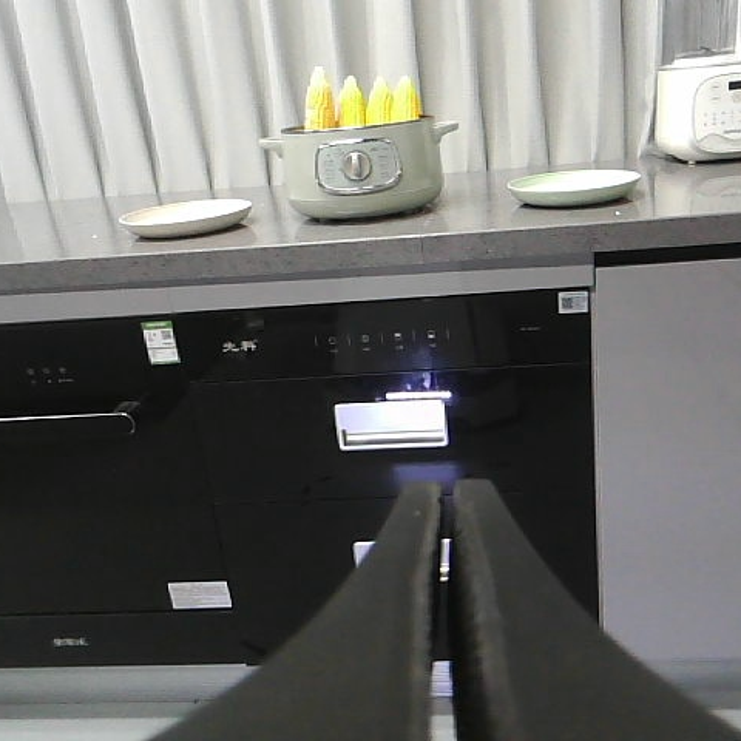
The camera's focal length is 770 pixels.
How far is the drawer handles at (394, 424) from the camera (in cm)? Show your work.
True size ≈ 16.6 cm
Opposite edges: (335, 427), (446, 422)
Size in the image = √((446 − 335)² + (427 − 422)²) = 111 px
Distance from the camera = focal length × true size / size in the image = 770 × 16.6 / 111 = 115.2 cm
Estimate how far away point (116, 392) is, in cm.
114.2
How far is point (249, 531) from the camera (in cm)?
121.6
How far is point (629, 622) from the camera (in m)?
1.223
